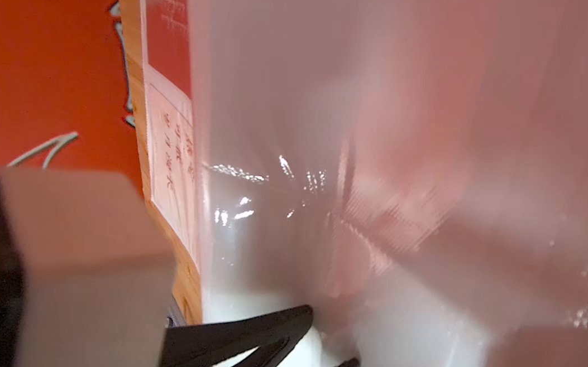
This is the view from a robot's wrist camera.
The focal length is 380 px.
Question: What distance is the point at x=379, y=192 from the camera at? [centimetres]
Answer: 11.9 centimetres.

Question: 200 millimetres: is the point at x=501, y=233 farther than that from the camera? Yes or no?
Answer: No.

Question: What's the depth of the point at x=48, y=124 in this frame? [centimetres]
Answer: 56.1 centimetres.

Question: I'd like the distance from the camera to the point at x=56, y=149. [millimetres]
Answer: 574 millimetres.

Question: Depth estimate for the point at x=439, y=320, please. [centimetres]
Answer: 10.7 centimetres.

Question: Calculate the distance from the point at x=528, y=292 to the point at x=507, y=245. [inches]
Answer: 0.4 inches.

